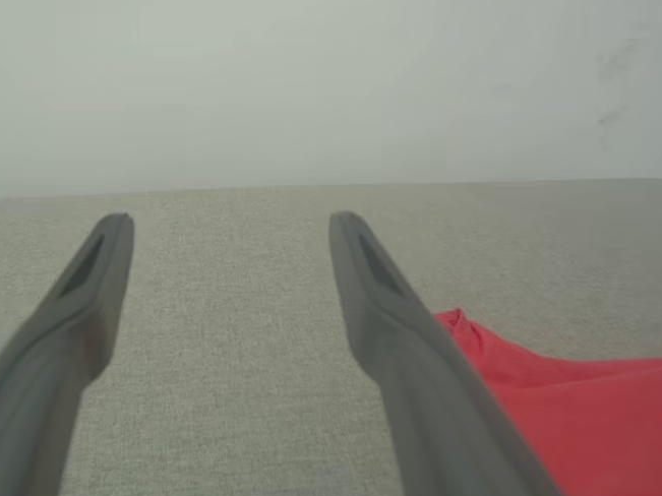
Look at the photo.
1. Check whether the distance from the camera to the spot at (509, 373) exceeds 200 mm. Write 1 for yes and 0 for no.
1
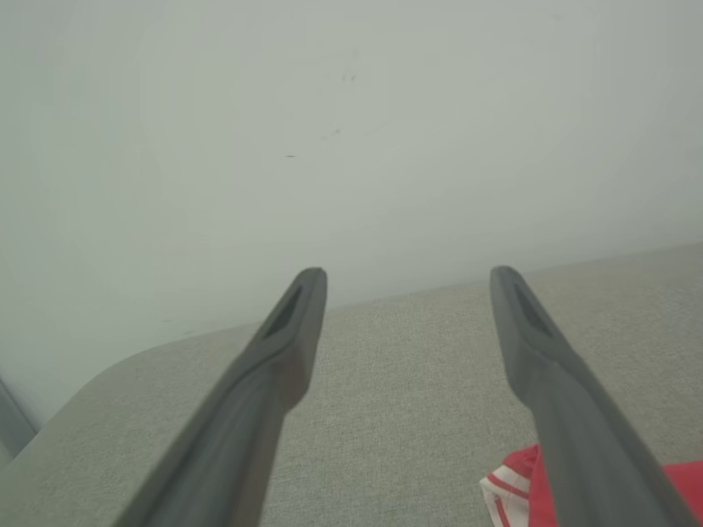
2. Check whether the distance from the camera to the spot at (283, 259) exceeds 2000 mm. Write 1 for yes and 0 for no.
0
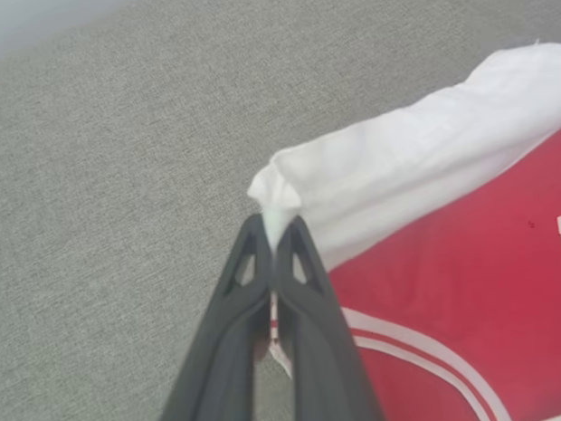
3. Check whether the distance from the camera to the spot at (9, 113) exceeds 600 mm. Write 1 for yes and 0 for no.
0
